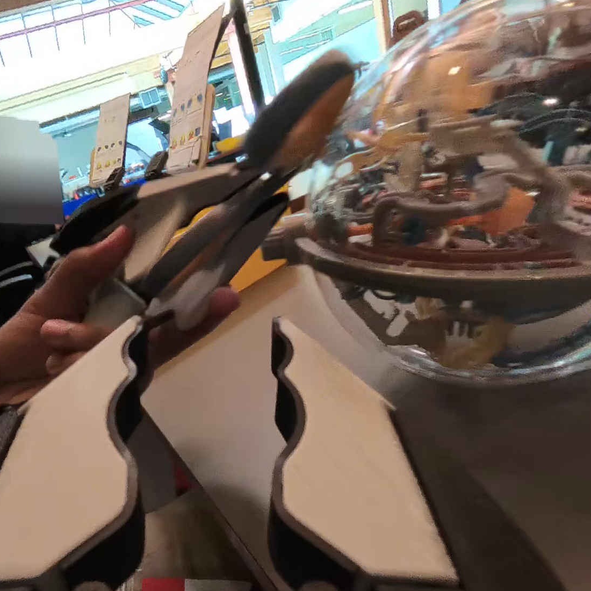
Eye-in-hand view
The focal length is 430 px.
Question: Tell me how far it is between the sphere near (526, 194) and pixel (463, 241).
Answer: The distance is about 2.6 centimeters.

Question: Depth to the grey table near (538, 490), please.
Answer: Estimated at 21.4 centimeters.

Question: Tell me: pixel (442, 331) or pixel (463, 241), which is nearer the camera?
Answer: Pretty sure it's pixel (463, 241).

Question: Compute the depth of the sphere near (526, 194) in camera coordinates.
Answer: Around 18.2 centimeters.

